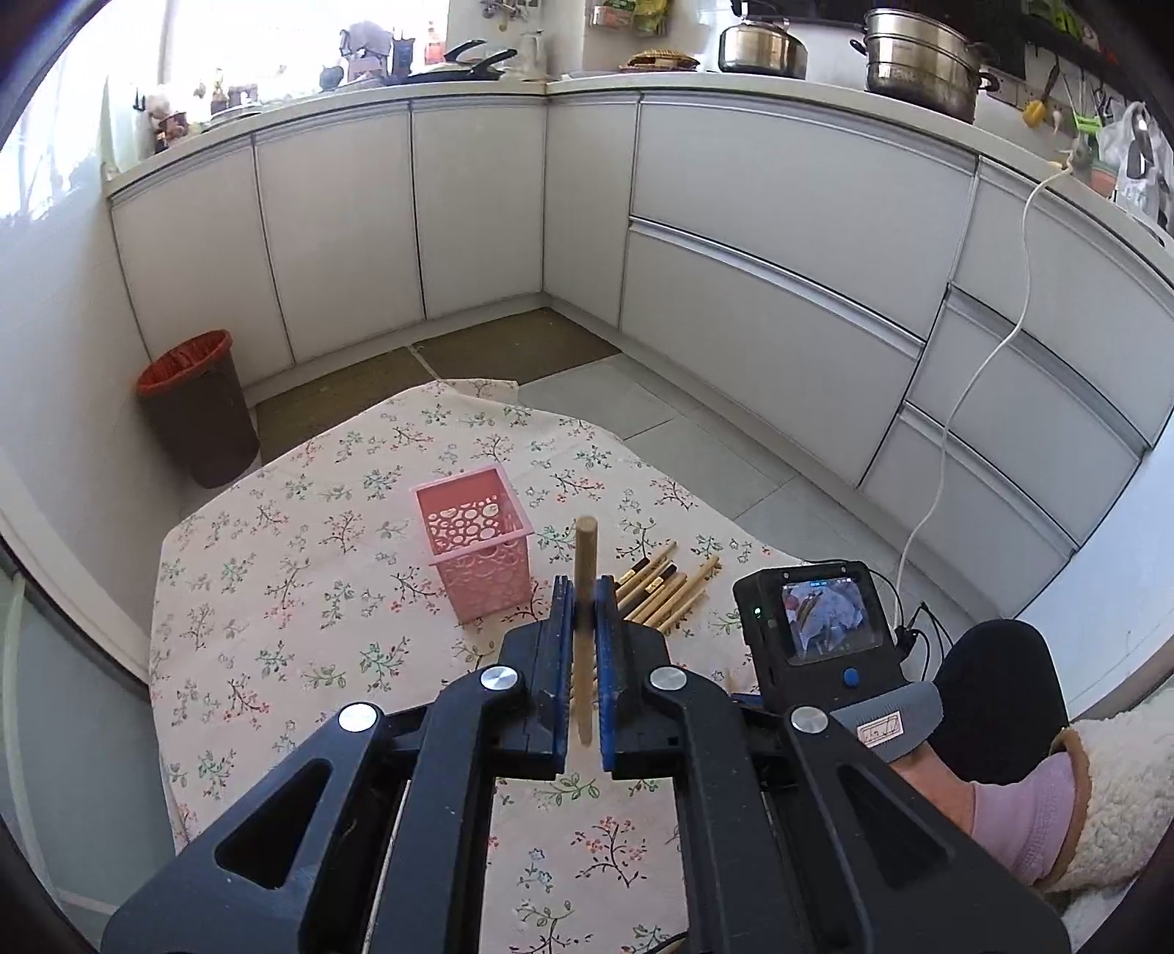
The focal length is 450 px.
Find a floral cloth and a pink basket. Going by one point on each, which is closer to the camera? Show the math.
Floral cloth: at (299, 597), depth ≈ 36.3 cm
Pink basket: at (491, 551), depth ≈ 31.6 cm
Comparison: 31.6 < 36.3
Closer: pink basket
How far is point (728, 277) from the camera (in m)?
0.828
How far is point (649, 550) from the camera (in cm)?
43.6
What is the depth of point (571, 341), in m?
1.310
